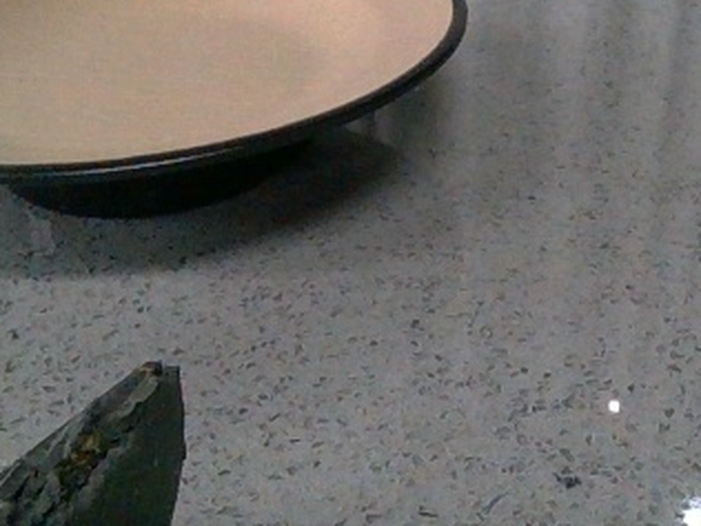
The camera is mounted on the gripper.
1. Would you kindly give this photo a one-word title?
Countertop
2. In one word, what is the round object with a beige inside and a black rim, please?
Dish
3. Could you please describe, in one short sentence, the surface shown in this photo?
It is a smooth, shiny grey surface with dark speckles.
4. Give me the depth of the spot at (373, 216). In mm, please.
280mm
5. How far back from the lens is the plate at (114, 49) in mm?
357mm
